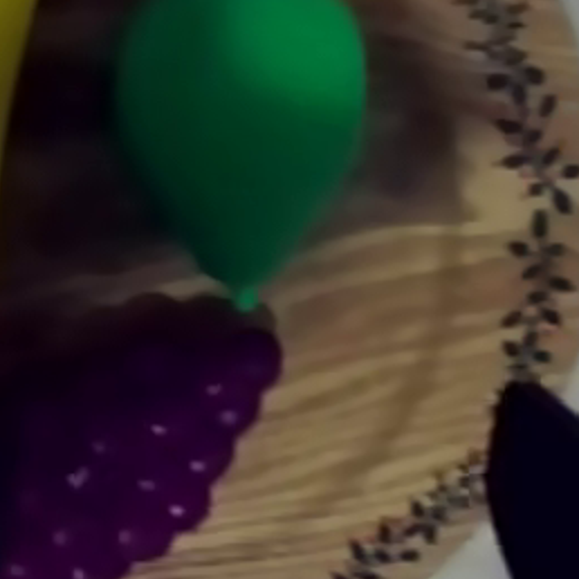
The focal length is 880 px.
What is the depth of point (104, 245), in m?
0.245
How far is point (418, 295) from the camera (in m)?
0.267
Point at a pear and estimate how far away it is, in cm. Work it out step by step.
Position in the image: (241, 95)
Endpoints: (131, 25), (341, 187)
Apparent span = √((341 - 131)² + (187 - 25)²) = 265 px
Actual span ≈ 6.2 cm
Depth = focal length × actual span / apparent span = 880 × 6.2 / 265 = 20.6 cm
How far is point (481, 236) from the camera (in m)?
0.264
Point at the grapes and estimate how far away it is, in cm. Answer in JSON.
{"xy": [115, 443], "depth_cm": 21.4}
